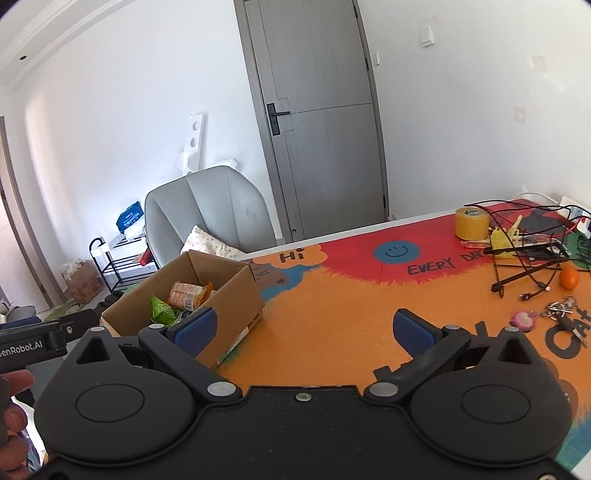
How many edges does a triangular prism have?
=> A triangular prism has nine edges.
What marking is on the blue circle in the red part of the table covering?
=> The blue circle has a simple smiley face drawn on it.
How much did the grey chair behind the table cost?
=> The photo doesn't show the chair's price, so I can't tell.
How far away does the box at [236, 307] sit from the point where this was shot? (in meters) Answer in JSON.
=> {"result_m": 0.346}
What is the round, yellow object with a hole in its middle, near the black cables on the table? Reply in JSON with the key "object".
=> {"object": "roll of tape"}
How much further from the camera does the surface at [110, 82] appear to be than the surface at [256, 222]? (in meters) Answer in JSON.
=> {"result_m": 0.402}
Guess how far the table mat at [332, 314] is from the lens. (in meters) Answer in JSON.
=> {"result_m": 0.391}
